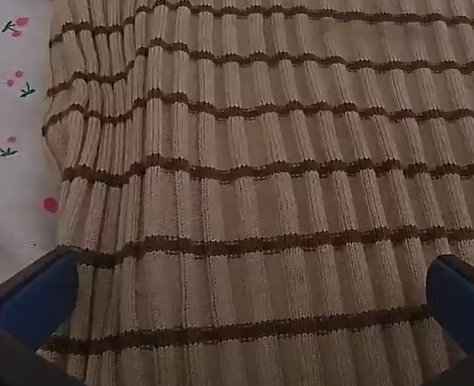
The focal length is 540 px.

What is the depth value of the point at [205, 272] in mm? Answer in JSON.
{"answer_mm": 161}
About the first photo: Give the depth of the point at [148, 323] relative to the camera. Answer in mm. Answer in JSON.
{"answer_mm": 153}
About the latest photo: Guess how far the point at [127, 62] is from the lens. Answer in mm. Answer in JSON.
{"answer_mm": 204}
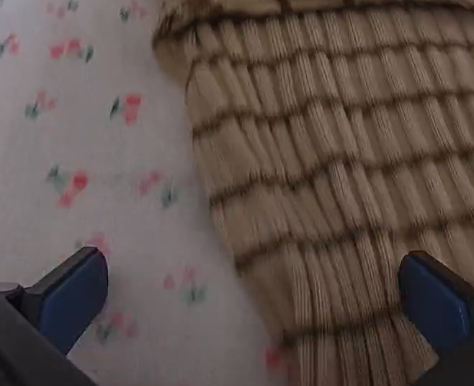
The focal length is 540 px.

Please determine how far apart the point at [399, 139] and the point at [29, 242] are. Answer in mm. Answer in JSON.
{"answer_mm": 132}
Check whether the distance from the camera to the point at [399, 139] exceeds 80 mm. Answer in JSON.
{"answer": true}
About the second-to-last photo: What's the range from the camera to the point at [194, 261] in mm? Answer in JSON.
{"answer_mm": 160}
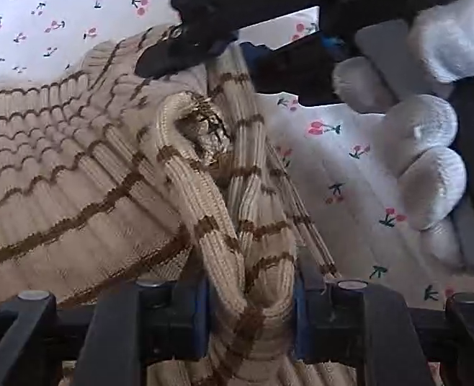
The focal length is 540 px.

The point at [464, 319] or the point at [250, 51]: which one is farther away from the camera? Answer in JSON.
{"answer": "point at [250, 51]"}
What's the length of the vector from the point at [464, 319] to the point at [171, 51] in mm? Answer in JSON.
{"answer_mm": 172}
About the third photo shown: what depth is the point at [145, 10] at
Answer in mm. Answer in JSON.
{"answer_mm": 398}
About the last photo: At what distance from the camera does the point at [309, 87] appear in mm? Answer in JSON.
{"answer_mm": 233}
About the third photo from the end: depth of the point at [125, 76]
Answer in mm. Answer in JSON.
{"answer_mm": 201}
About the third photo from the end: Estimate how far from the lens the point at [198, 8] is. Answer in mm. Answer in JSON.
{"answer_mm": 216}
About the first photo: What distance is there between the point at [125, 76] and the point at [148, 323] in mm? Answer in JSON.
{"answer_mm": 98}
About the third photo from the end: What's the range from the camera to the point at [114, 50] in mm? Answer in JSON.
{"answer_mm": 207}
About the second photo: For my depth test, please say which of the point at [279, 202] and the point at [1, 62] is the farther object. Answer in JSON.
{"answer": "point at [1, 62]"}
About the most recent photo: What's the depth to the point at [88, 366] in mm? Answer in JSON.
{"answer_mm": 74}
